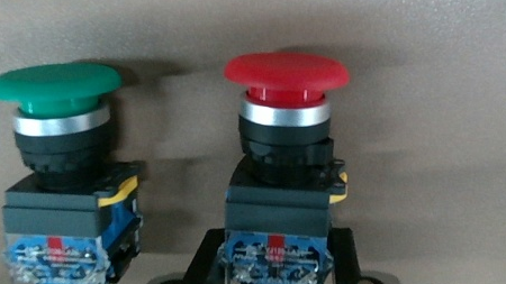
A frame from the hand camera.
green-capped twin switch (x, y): [55, 82]
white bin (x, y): not found
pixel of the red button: [286, 75]
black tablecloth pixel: not in view
